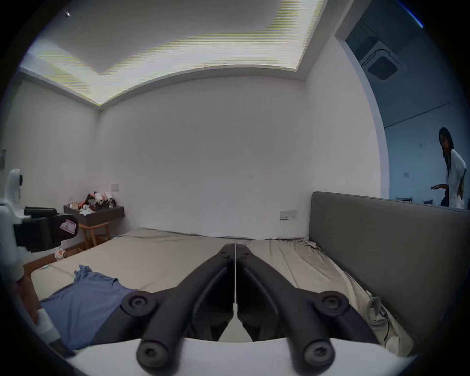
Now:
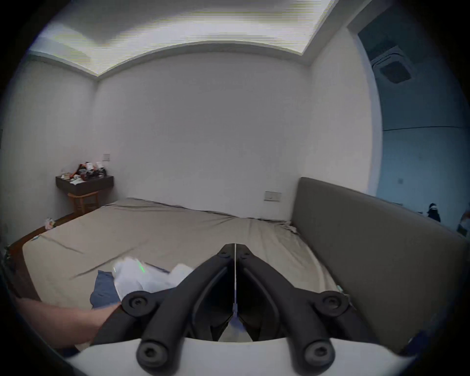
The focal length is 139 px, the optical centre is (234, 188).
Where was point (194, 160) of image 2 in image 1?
[206, 187]
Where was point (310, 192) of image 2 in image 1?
[323, 205]
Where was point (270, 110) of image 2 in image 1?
[274, 129]
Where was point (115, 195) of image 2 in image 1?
[127, 226]
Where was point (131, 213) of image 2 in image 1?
[146, 244]
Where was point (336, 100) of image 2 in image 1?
[337, 111]
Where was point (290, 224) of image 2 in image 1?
[309, 239]
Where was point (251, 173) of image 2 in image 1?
[264, 194]
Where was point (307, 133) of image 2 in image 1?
[312, 147]
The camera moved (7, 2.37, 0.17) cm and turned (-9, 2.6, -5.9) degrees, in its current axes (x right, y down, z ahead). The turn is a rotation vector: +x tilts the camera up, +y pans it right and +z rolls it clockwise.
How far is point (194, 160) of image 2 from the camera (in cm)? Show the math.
In image 1: (206, 187)
Lens distortion: small
Corrected for the turn = (206, 187) rotated by (9, -2.6, 5.9) degrees = (200, 162)
Parallax in x = 200 - 194 = 6 px, too small to triangulate
Estimated depth ≈ 134.1 cm
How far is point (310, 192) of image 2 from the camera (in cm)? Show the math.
In image 1: (323, 205)
Lens distortion: too large to triangulate
Estimated depth ≈ 107.1 cm
